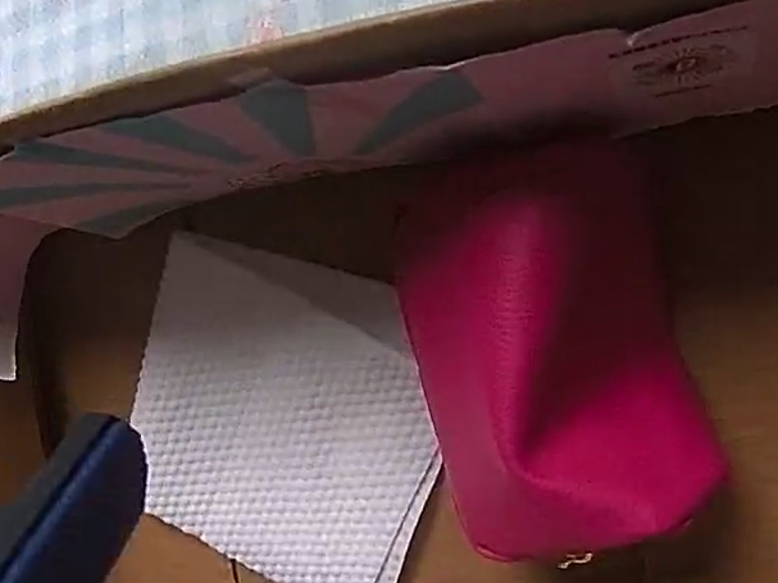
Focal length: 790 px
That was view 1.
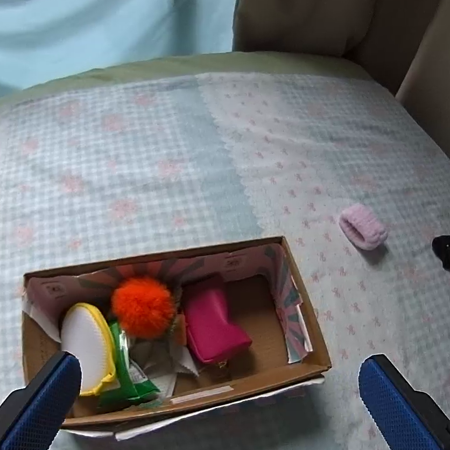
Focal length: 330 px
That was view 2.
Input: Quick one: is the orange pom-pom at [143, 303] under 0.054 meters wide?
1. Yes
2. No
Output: 2
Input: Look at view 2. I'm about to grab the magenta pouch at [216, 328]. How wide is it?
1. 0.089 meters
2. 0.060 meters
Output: 2
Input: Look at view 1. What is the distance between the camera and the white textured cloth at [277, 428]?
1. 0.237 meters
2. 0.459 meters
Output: 1
